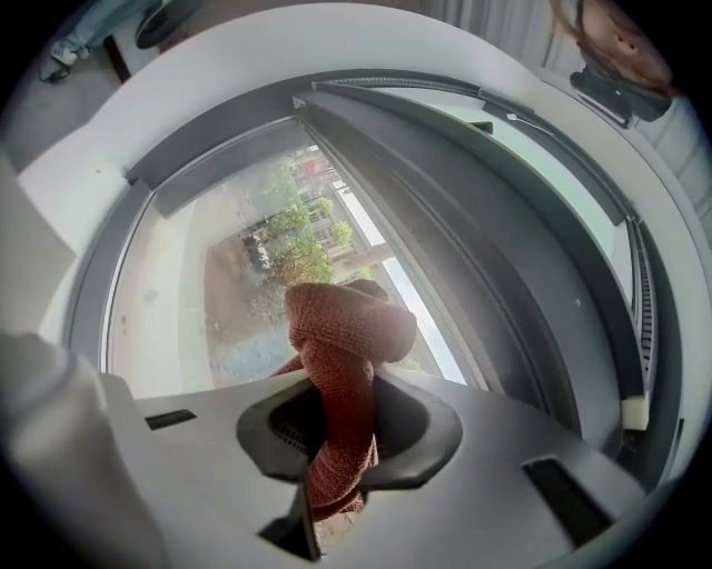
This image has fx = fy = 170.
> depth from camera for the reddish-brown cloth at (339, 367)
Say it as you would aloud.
Three inches.
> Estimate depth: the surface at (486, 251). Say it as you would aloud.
Three inches.
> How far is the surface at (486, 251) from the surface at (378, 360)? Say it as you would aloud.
Three inches.
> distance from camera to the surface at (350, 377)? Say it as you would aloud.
Three inches.
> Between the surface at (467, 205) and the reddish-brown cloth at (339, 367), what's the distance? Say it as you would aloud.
Five inches.
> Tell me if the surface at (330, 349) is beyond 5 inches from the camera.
No.
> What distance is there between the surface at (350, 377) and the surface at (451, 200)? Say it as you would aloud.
Five inches.
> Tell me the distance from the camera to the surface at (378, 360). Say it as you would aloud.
Three inches.
